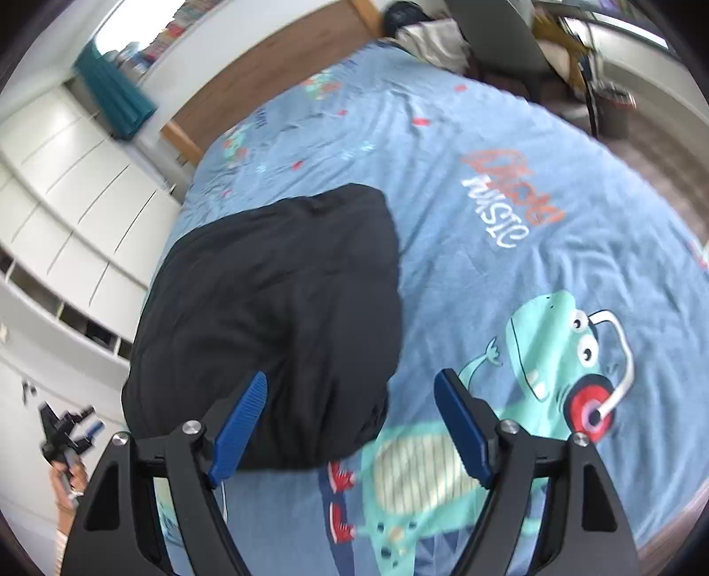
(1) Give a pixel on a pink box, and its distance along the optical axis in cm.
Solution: Not in frame
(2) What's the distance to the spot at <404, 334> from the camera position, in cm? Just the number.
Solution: 32.0
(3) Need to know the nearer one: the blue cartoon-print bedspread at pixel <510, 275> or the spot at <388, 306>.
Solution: spot at <388, 306>
